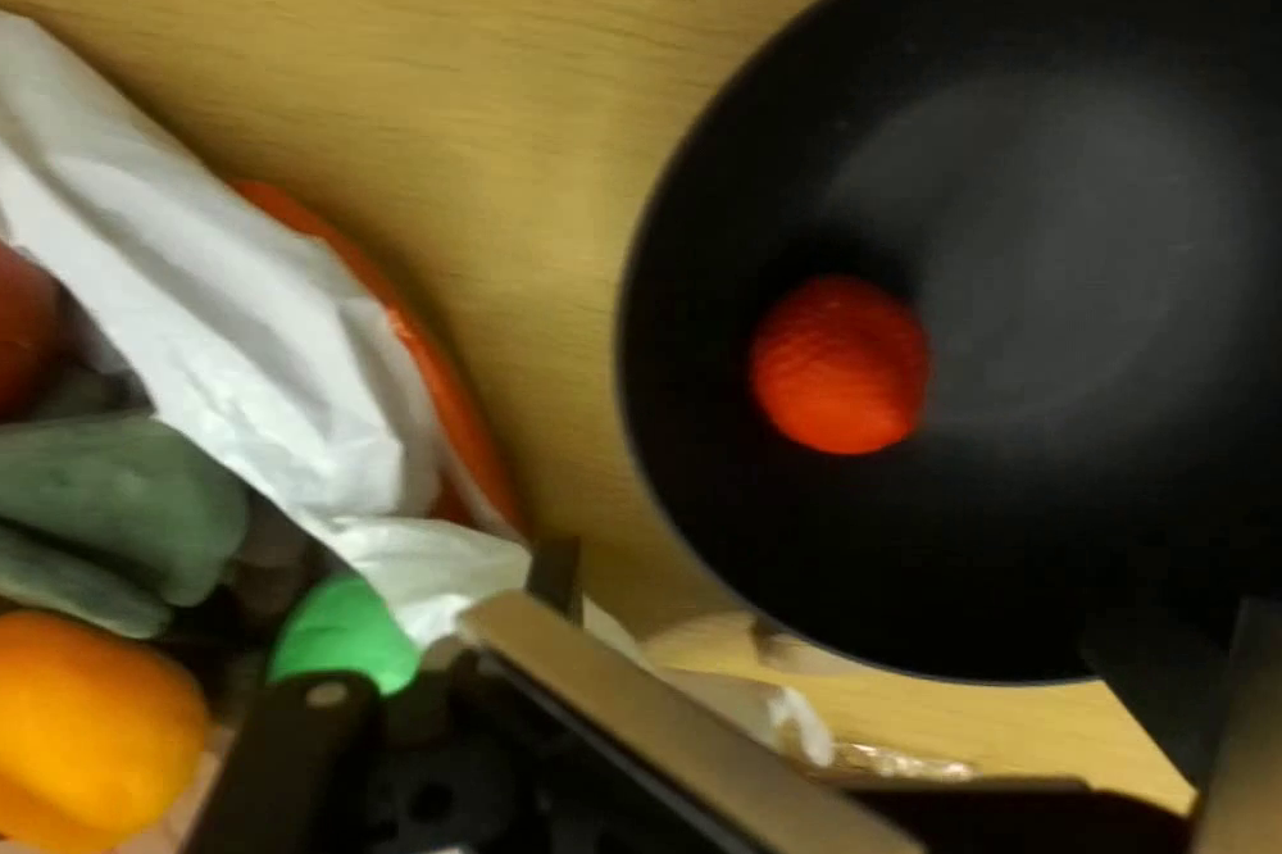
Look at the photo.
### Of the two upright gridlines in a rule-of-thirds overlay, which one, left or right, is closer to the orange fruit at 53,734?
left

### To move the view from the red ball at 840,366 over to the orange fruit at 53,734, should the camera pan right or left?
left

### If the image centre were the origin and the x-axis pointed right, would the red ball at 840,366's x value be negative or positive?
positive

